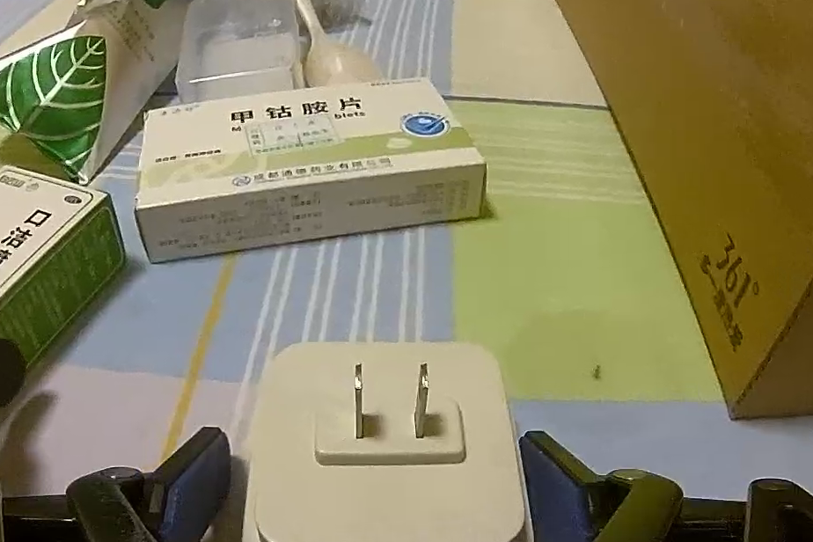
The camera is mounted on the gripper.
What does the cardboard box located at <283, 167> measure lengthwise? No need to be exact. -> I make the cardboard box located at <283, 167> about 12 centimetres.
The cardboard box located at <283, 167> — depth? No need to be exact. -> Roughly 22 centimetres.
